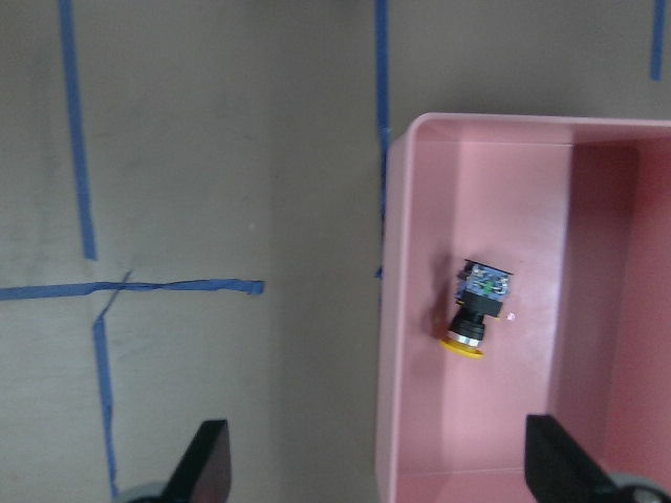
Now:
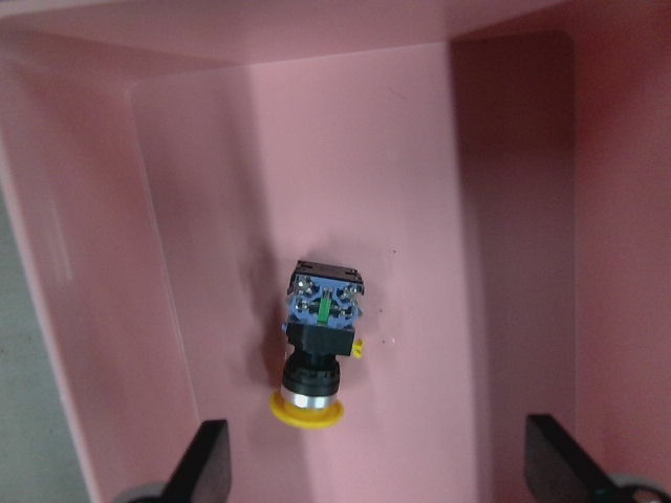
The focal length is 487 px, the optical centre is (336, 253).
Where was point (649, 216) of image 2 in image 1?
out of view
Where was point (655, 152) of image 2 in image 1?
out of view
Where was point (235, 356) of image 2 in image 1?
[415, 313]
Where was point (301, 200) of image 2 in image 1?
[474, 223]
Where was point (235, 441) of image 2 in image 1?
[403, 369]
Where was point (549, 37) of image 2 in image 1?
[628, 151]
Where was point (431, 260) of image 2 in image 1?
[542, 270]
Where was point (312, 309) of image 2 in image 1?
[481, 286]
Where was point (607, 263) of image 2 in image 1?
[648, 284]
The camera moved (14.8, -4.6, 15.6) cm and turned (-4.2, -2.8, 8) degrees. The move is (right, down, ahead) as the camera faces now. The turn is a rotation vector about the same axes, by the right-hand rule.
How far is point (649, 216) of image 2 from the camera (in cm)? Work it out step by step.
Match in image 1: out of view, so can't triangulate
Depth by eye ≈ 20.5 cm
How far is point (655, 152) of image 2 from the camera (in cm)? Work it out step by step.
Match in image 1: out of view, so can't triangulate
Depth by eye ≈ 19.6 cm
